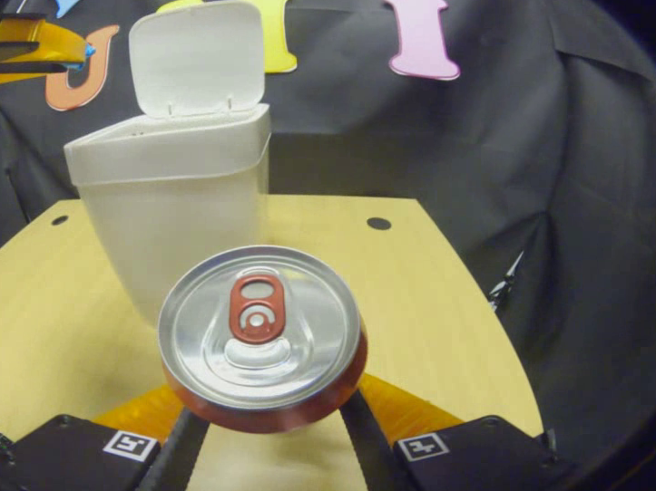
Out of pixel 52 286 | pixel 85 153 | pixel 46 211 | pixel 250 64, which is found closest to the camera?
pixel 85 153

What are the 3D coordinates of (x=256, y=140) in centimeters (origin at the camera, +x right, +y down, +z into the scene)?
(-6.1, -10.7, 23.9)

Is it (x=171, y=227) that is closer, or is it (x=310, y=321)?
(x=310, y=321)

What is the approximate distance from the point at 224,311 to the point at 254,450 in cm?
25.2

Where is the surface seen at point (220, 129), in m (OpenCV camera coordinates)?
(-0.082, -0.106, 0.201)

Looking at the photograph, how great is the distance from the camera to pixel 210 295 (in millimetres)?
99

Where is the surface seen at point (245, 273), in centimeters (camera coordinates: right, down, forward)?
(-3.1, 1.2, 10.7)

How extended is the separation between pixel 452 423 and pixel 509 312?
1.024 metres

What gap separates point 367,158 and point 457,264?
0.352 meters

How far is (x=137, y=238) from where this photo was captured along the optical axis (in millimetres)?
249

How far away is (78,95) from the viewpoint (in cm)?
47.4

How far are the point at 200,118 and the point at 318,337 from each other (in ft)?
1.241

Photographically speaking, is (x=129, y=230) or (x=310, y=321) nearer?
(x=310, y=321)

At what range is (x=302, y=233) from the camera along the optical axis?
588 millimetres

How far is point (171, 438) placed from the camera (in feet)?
0.210

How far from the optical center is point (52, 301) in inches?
12.81

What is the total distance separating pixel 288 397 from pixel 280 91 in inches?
26.39

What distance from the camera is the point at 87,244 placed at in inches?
18.90

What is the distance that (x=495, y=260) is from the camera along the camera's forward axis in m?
0.807

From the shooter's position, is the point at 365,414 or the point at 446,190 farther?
the point at 446,190

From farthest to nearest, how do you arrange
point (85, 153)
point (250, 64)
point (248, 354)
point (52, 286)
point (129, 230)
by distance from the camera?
point (52, 286) > point (250, 64) > point (129, 230) > point (85, 153) > point (248, 354)

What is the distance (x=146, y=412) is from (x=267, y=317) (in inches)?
2.71

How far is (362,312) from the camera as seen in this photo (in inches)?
16.32
